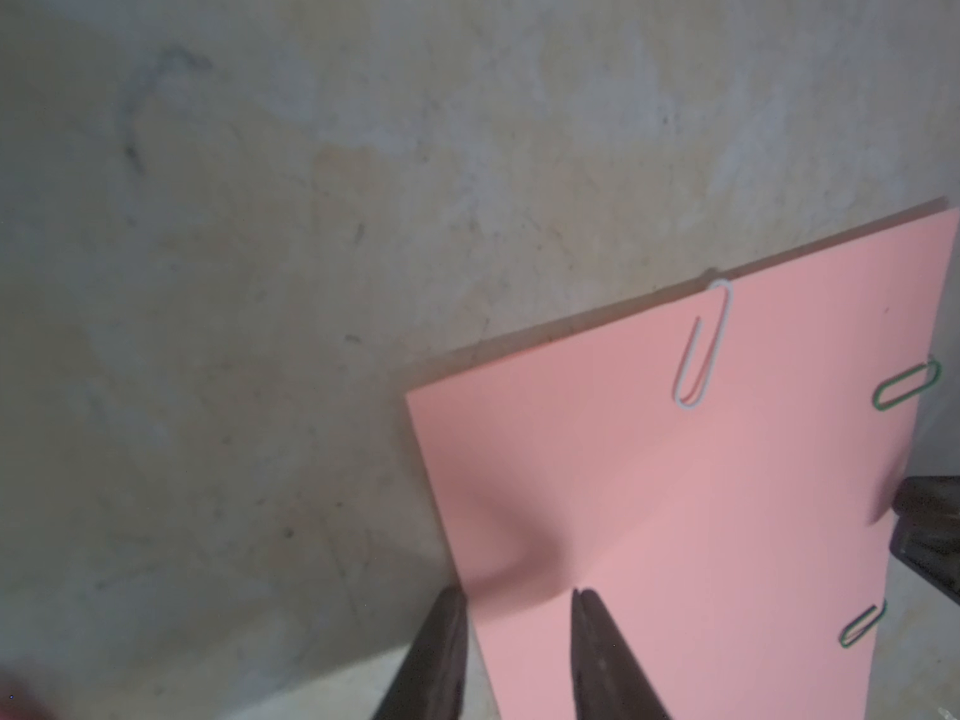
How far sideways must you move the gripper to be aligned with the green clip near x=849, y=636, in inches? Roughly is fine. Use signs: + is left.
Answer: -5
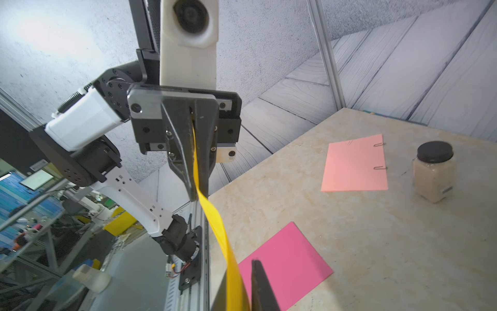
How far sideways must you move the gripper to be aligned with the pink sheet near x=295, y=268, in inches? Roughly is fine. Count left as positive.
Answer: -4
